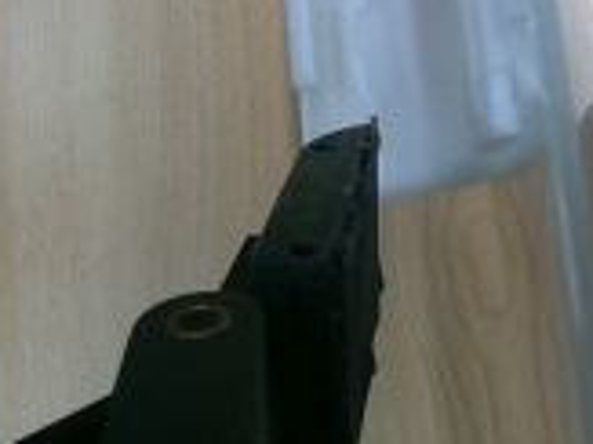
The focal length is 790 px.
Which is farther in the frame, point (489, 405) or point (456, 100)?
point (489, 405)

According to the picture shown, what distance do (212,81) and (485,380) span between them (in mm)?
105

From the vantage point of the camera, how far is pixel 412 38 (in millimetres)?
135

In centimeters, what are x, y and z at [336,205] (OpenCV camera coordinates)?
(0.5, -0.2, 8.5)

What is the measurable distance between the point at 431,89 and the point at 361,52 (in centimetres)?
2.3

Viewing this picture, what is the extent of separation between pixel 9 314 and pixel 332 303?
165mm

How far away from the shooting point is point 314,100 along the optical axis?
5.96 inches

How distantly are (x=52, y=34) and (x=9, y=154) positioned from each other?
0.112 feet

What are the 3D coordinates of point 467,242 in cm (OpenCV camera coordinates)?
(4.4, 0.5, 19.9)

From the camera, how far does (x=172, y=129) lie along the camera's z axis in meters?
0.217

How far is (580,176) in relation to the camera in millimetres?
193

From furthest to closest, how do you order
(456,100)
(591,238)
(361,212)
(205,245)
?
(205,245) → (591,238) → (456,100) → (361,212)

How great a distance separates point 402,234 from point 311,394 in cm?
12.7

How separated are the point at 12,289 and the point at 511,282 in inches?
5.03

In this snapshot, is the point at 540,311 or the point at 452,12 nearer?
the point at 452,12

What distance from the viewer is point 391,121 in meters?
0.139

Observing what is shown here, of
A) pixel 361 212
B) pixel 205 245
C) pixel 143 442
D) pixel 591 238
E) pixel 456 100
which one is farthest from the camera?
pixel 205 245

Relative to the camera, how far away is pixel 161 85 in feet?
0.716

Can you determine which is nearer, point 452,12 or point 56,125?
point 452,12

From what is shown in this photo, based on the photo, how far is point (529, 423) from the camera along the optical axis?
0.634 feet

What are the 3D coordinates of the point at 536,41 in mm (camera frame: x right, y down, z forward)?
(32, -24, 101)

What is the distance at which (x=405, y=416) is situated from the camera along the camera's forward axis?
200 mm

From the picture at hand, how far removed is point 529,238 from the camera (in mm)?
196
